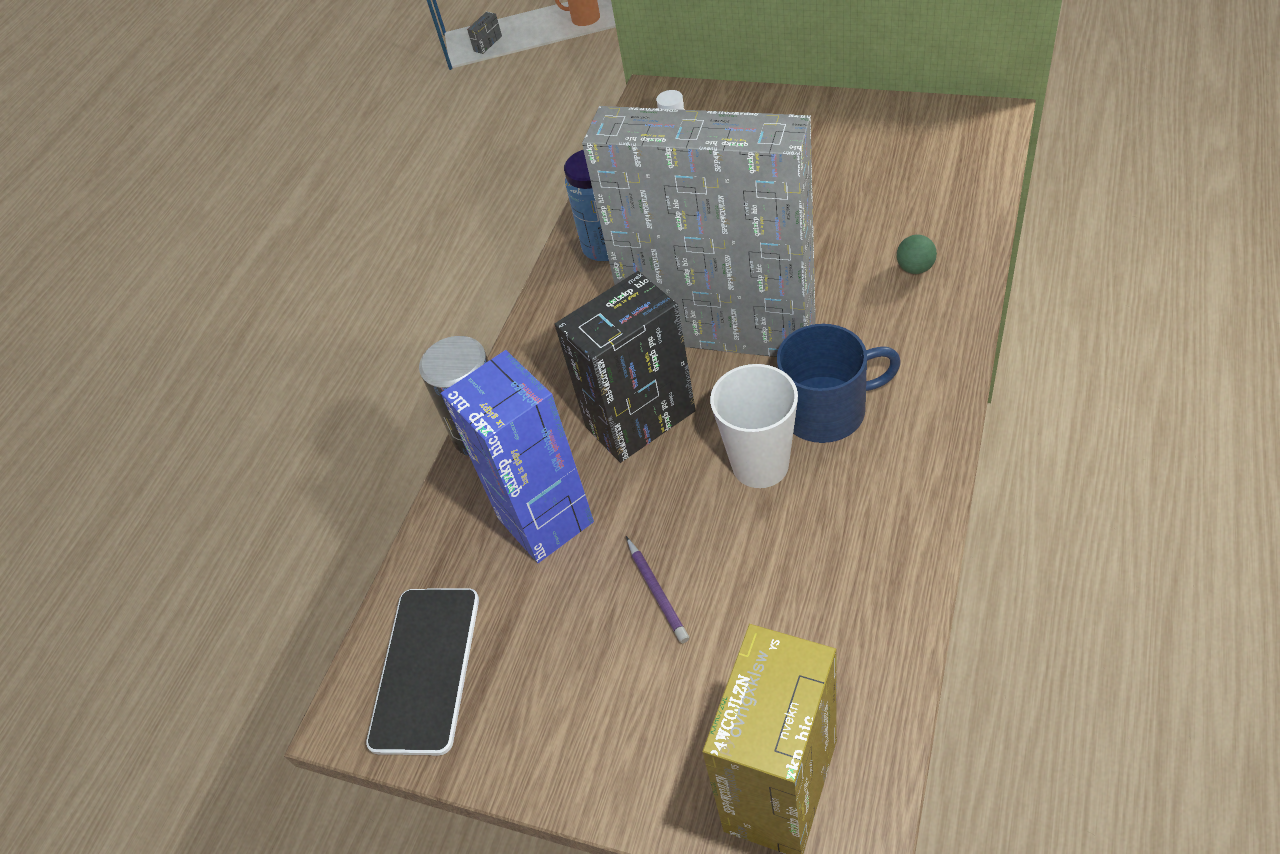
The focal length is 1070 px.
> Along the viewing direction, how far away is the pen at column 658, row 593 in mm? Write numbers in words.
nine hundred seventy-seven millimetres
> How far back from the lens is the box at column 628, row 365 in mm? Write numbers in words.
nine hundred ninety-seven millimetres
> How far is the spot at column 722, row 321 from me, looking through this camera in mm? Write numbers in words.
one thousand one hundred nineteen millimetres
